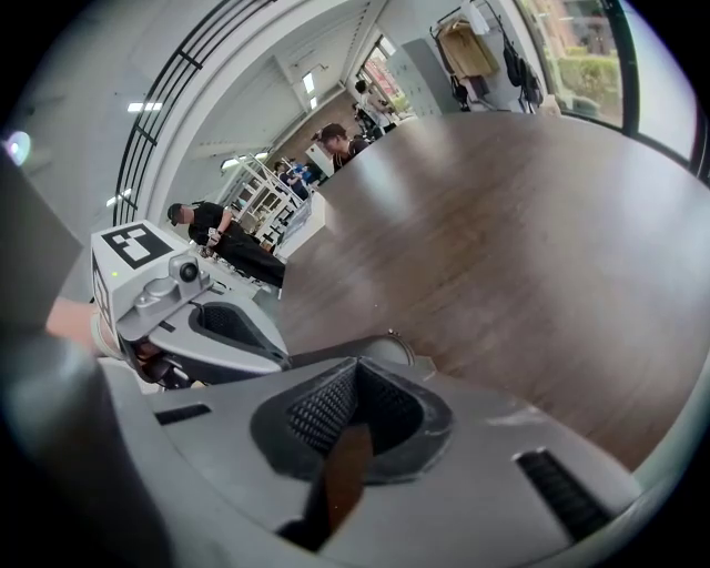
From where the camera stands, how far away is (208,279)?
0.441 feet

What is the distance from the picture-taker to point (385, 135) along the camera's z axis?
76.5 cm

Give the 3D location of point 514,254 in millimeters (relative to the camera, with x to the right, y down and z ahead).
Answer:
(158, -24, 133)

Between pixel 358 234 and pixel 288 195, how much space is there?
261.9cm

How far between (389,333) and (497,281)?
12.3cm

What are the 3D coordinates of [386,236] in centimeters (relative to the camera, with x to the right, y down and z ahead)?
(4.7, -7.0, 27.4)

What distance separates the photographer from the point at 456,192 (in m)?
0.225

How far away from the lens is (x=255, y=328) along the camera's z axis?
0.117 meters

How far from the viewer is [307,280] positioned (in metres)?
0.362

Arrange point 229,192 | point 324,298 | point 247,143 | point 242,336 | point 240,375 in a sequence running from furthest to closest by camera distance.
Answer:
point 247,143 → point 229,192 → point 324,298 → point 242,336 → point 240,375

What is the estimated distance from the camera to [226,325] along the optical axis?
11.8 centimetres

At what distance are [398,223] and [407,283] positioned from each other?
0.401 feet

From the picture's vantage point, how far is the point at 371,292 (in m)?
0.229

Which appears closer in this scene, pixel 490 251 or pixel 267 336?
pixel 267 336

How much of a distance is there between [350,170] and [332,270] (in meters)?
0.622

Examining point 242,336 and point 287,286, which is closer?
point 242,336

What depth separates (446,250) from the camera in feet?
0.619

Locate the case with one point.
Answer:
(392,346)
